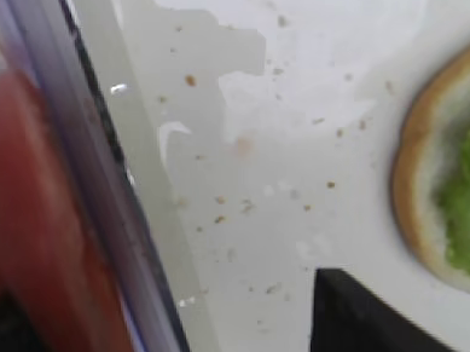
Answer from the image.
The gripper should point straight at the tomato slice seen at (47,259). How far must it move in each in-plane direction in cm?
left by 2.5, up by 1.8
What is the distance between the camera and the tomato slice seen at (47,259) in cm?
10.5
